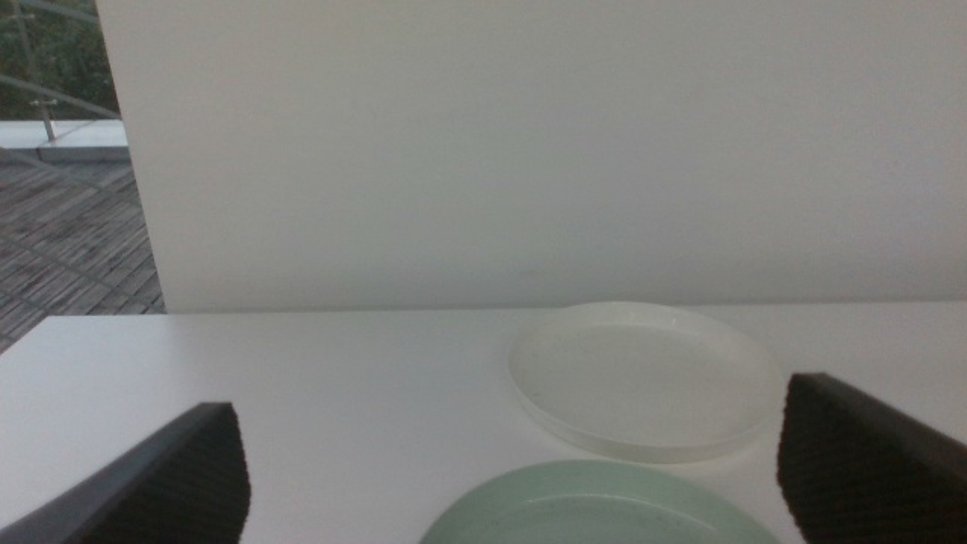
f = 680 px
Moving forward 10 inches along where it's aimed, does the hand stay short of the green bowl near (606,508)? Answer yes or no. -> no
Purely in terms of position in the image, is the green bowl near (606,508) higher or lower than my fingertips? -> lower
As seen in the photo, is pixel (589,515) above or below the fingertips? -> below
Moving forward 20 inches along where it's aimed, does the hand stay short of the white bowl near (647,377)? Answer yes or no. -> no
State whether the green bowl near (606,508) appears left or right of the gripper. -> right
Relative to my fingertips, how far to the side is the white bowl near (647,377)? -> right by 114 millimeters
